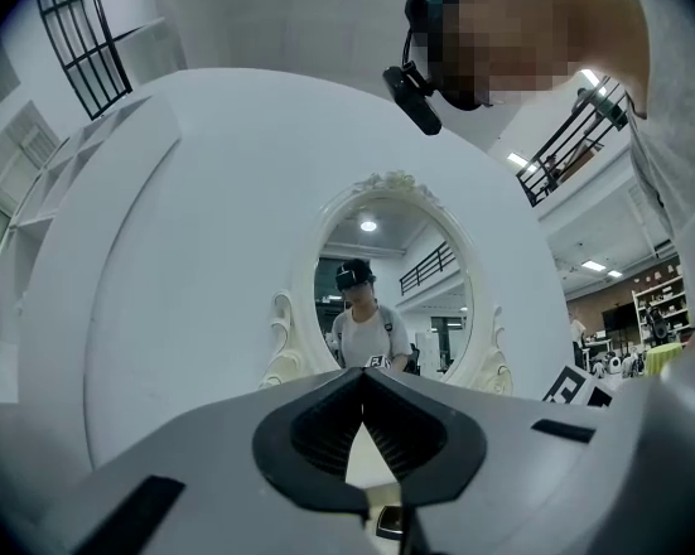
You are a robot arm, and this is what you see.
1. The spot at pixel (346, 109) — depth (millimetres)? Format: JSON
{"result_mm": 678}
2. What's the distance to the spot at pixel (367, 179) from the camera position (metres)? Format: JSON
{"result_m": 0.551}
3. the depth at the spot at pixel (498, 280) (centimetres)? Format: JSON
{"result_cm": 56.2}
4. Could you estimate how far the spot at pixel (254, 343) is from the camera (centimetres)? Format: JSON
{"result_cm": 38.7}
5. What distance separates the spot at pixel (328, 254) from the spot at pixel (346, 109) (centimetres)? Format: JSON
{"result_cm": 71.4}
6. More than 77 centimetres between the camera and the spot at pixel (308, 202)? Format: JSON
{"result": false}
